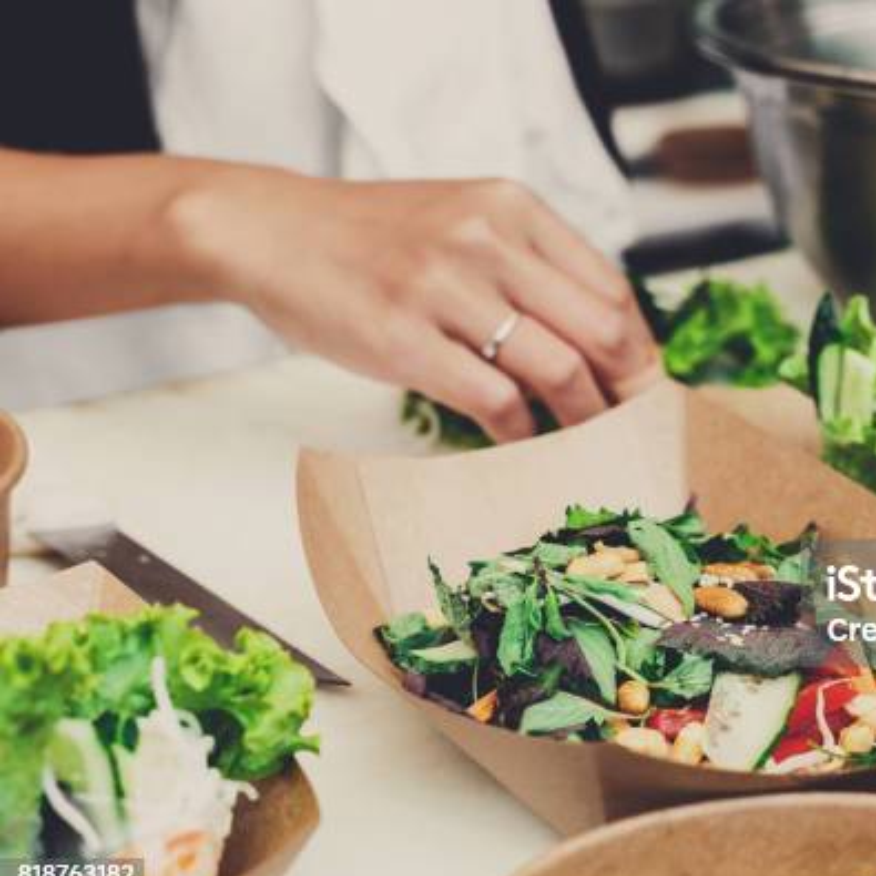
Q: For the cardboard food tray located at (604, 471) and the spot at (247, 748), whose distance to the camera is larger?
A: cardboard food tray located at (604, 471)
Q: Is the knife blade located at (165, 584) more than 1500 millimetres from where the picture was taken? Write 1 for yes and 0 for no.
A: 0
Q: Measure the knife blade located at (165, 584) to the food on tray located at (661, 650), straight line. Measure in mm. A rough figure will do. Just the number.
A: 142
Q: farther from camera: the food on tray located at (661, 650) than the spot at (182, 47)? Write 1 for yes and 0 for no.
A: 0
